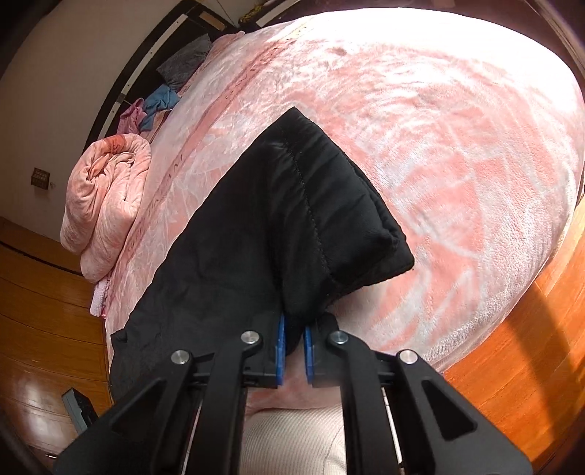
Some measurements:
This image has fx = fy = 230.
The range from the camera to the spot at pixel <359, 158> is 16 centimetres.
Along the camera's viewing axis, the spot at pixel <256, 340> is 8 centimetres out.
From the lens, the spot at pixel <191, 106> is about 66 centimetres away.
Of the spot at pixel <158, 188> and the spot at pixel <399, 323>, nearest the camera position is the spot at pixel <399, 323>.
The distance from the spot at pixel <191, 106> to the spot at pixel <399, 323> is 89 centimetres.
